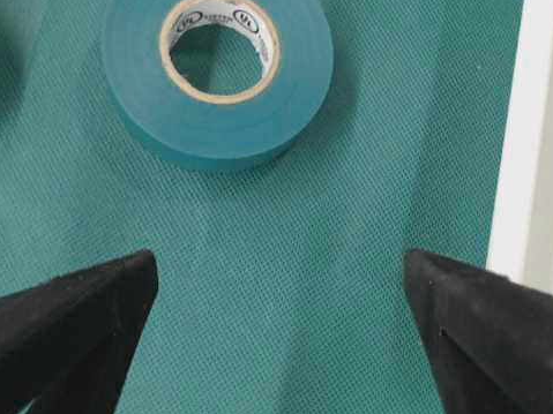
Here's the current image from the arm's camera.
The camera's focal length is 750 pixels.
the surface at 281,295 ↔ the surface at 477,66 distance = 10.6cm.
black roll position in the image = Not in the image.
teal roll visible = Yes.
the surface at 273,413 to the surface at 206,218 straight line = 6.4cm.
